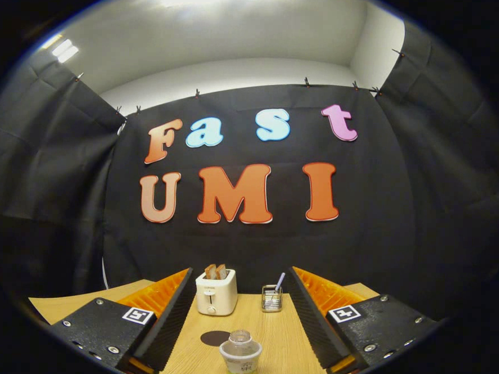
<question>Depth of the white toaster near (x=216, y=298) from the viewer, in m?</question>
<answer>Approximately 0.45 meters.</answer>
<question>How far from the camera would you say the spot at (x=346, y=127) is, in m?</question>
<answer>Approximately 0.85 meters.</answer>
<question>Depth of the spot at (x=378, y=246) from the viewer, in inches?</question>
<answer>It's roughly 25 inches from the lens.</answer>
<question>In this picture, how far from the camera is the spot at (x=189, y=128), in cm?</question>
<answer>Close to 100 centimeters.</answer>
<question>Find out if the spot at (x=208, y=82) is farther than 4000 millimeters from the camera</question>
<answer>No.</answer>
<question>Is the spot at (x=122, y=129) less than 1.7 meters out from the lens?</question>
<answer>Yes.</answer>
